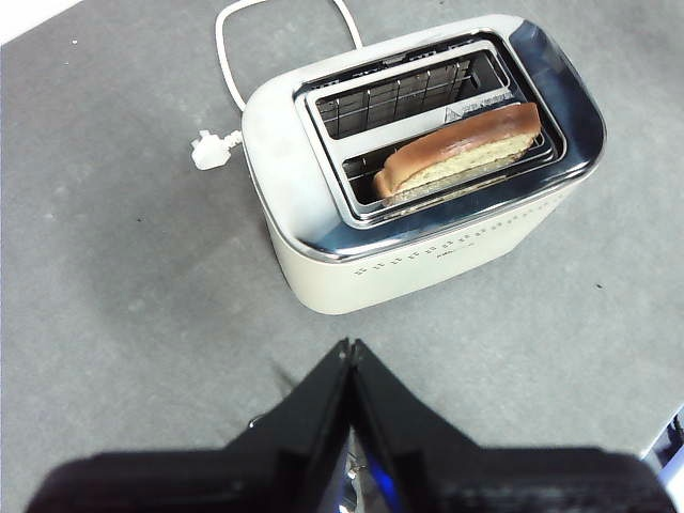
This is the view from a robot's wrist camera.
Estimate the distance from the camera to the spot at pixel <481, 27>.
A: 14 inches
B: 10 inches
A
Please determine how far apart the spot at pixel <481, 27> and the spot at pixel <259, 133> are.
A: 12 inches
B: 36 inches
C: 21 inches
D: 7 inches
D
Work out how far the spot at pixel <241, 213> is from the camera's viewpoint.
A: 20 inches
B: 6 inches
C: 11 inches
A
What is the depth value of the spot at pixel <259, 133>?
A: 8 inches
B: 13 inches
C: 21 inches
B
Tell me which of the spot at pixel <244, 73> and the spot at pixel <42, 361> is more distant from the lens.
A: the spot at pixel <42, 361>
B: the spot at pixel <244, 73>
B
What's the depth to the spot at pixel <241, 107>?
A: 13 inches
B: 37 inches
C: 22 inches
C
